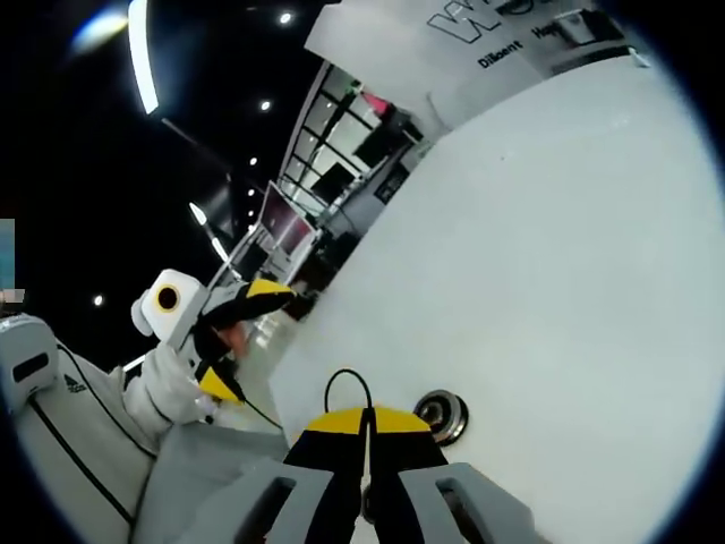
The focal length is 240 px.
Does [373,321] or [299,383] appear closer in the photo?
[373,321]

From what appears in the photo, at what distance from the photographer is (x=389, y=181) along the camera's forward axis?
208.7cm

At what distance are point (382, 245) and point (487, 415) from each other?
0.46 m

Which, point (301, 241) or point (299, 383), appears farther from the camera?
point (301, 241)

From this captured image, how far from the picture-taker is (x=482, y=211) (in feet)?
0.98

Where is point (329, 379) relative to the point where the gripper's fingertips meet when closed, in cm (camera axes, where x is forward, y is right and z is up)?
(21.4, -5.8, -7.4)

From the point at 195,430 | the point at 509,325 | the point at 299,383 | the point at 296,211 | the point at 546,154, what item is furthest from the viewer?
the point at 296,211

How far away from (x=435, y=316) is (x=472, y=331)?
5.8cm

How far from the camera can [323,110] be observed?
3.06 m

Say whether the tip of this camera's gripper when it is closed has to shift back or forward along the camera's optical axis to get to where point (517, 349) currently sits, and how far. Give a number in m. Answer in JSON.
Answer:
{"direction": "forward", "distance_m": 0.022}

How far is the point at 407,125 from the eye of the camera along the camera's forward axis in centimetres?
198.9

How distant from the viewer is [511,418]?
11.7 cm

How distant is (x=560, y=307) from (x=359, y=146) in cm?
370.0

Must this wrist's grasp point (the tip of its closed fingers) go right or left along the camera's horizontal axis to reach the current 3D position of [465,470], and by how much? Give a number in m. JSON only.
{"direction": "right", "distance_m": 0.024}

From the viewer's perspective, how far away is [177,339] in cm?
18.8

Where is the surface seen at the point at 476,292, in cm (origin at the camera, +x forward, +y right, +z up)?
(22.1, 11.1, -0.4)

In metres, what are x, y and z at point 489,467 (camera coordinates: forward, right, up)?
(0.104, 0.079, -0.113)

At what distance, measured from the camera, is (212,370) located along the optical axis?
7.27 inches

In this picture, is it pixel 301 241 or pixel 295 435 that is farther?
pixel 301 241

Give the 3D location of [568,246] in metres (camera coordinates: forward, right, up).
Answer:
(0.151, 0.178, 0.037)

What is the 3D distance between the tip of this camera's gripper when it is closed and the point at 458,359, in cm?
9.9

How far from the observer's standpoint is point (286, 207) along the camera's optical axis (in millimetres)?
731

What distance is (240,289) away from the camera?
218mm

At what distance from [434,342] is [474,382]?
6.9 cm

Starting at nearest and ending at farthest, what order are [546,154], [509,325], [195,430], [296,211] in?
[509,325], [546,154], [195,430], [296,211]

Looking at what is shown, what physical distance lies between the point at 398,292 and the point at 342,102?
379.0 cm

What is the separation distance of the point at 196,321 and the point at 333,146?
4.37 meters
